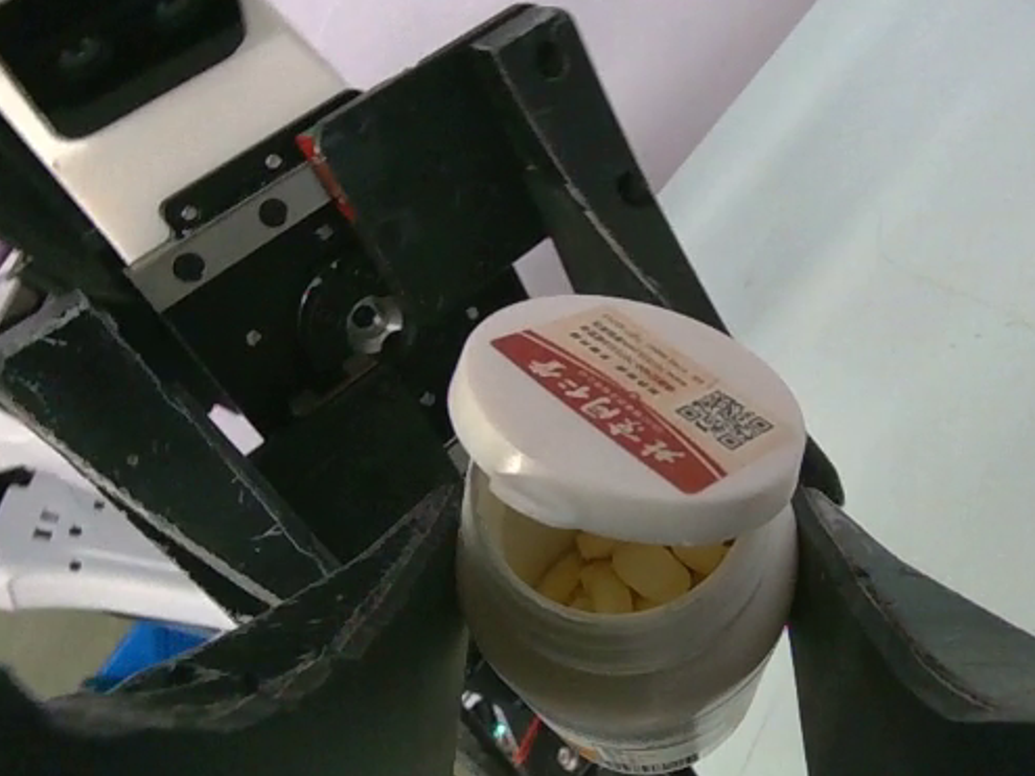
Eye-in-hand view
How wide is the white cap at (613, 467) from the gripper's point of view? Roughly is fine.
~4cm.
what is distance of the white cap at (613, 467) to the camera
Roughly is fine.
~9cm.
